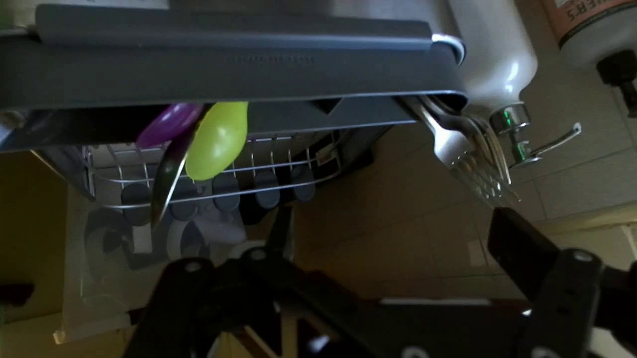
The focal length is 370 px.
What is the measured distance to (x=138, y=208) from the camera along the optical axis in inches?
19.29

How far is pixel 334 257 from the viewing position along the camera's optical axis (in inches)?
36.55

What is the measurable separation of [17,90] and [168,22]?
72 mm

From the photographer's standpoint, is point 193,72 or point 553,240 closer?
point 193,72

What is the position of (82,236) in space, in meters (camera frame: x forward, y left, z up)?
(0.596, 0.389, -0.091)

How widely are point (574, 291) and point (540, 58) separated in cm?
40.2

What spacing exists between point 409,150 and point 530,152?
1.100ft

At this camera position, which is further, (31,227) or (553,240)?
(31,227)

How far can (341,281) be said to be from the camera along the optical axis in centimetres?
90.9

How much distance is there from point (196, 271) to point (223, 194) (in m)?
0.425

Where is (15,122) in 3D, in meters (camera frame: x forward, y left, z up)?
(0.181, 0.152, 0.029)

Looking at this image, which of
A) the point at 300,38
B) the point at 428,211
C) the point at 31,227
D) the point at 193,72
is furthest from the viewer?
the point at 31,227

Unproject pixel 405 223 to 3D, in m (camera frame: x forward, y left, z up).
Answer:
(0.668, -0.154, -0.079)

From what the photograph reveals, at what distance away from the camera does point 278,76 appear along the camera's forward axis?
198 mm

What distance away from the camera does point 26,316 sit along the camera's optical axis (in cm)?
95.4

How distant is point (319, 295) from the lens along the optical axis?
0.290ft

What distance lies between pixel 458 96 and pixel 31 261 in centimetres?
116.7

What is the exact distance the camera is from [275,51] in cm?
20.4

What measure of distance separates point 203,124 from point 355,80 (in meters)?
0.090

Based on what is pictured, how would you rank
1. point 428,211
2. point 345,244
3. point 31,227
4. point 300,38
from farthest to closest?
point 31,227 → point 345,244 → point 428,211 → point 300,38

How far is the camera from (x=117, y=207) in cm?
46.3

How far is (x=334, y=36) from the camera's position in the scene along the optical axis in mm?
213
